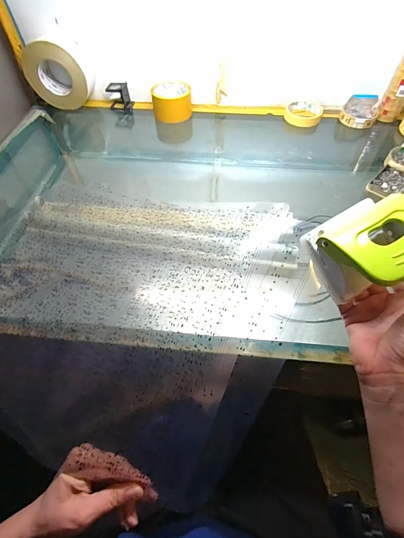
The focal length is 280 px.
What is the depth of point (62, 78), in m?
0.645
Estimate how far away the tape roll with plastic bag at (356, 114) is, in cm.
66.0
